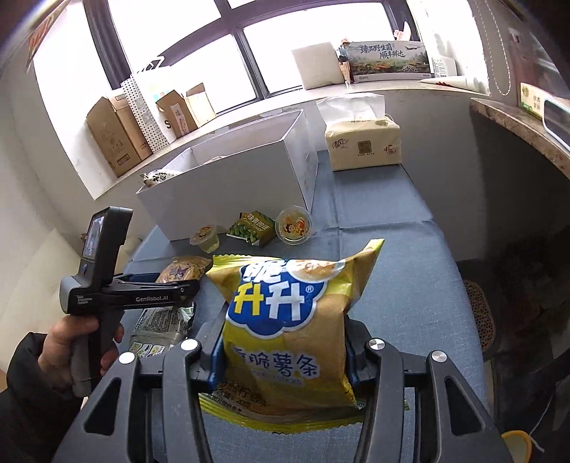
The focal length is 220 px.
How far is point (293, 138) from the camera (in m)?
0.27
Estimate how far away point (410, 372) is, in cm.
6.1
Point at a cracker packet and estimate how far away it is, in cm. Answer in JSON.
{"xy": [254, 227], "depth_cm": 28.2}
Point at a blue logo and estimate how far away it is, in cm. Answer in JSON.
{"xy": [271, 302], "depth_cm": 8.0}
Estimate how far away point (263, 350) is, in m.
0.07
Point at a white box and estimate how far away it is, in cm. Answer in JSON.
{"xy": [266, 172], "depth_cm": 25.8}
